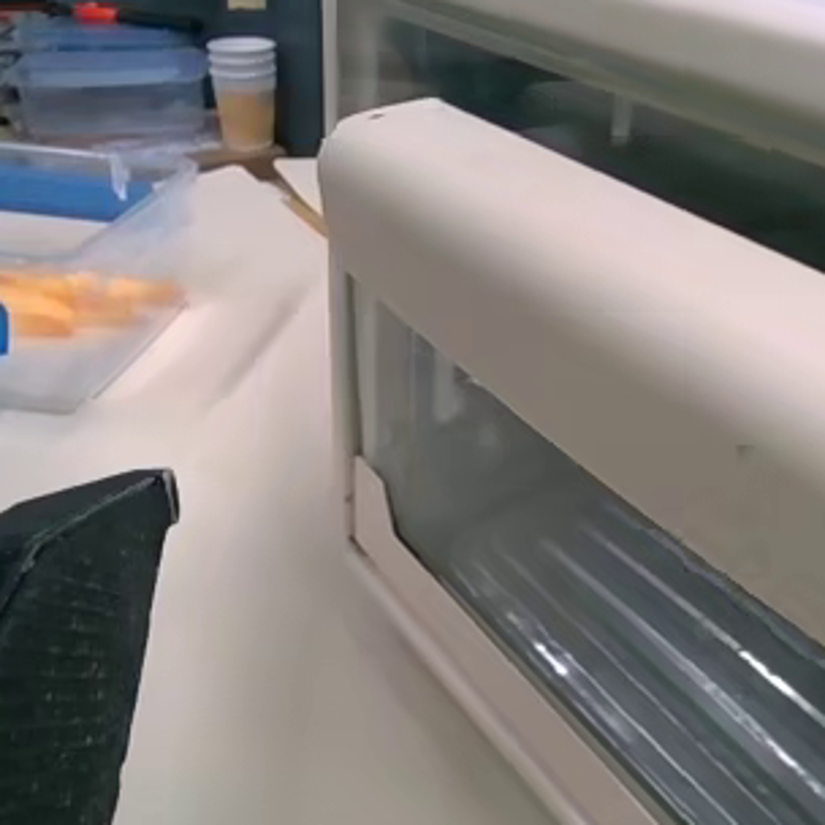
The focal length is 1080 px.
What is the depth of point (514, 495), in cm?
31.1
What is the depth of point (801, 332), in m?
0.10
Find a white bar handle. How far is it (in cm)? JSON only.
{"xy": [674, 375], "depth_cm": 11.2}
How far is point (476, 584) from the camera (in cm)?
28.4
